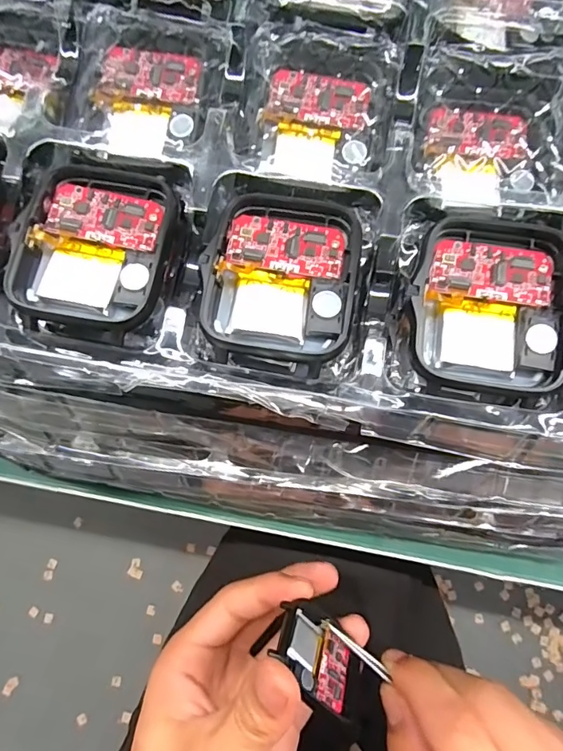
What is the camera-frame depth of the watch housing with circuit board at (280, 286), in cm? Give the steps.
Edge pixels: (287, 196), (287, 377)
Physical size parallel to the image plane ≈ 4.6 cm
Size in pixels = 377 - 196 = 181 px
Focal length ≈ 470 px
Depth = focal length * physical size / size in pixels = 470 * 4.6 / 181 = 11.9 cm
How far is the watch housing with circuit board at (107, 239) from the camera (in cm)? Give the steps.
Edge pixels: (124, 159), (86, 328)
Physical size parallel to the image plane ≈ 4.6 cm
Size in pixels = sqrt((124 - 86)^2 + (328 - 159)^2) = 173 px
Depth = focal length * physical size / size in pixels = 470 * 4.6 / 173 = 12.5 cm
